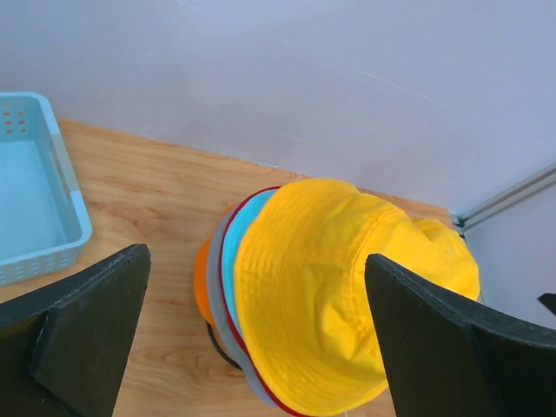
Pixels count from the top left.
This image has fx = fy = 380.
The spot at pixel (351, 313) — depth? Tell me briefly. The spot at pixel (351, 313) sits 271 mm from the camera.
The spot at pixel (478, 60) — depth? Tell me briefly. The spot at pixel (478, 60) sits 522 mm from the camera.
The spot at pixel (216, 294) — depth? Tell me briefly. The spot at pixel (216, 294) sits 360 mm from the camera.
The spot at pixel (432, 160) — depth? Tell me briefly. The spot at pixel (432, 160) sits 714 mm from the camera.
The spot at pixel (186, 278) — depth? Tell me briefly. The spot at pixel (186, 278) sits 502 mm from the camera.
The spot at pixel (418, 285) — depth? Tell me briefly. The spot at pixel (418, 285) sits 109 mm from the camera.
